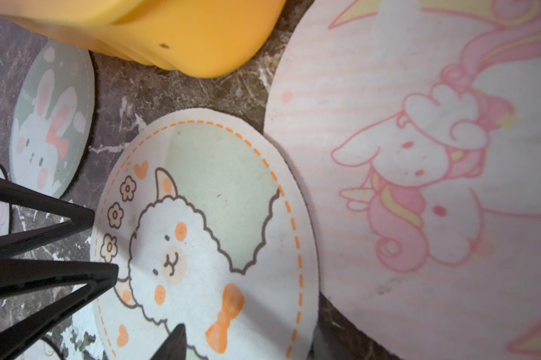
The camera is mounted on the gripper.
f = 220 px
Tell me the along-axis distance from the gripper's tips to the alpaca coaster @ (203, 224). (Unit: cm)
About 4 centimetres, forward only.
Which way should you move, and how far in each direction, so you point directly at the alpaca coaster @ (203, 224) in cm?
Go 3 centimetres to the left and 1 centimetre up.
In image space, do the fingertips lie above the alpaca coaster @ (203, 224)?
No.
